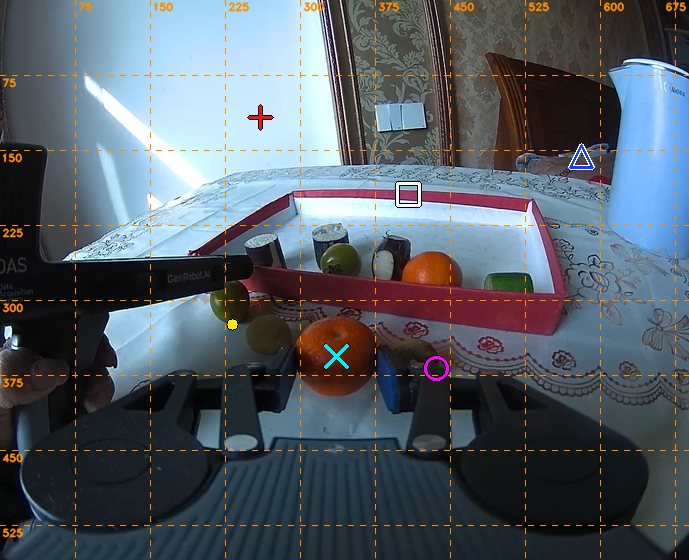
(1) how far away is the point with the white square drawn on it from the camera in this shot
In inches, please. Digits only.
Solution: 14.5
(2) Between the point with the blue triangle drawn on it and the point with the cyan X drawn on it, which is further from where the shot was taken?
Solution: point with the blue triangle drawn on it
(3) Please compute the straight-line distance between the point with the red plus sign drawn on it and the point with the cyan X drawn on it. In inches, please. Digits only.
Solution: 38.3
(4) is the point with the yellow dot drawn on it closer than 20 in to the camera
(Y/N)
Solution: Y
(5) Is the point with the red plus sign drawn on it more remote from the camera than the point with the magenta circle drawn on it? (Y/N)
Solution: Y
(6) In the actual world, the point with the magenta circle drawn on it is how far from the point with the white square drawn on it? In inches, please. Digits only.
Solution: 12.2
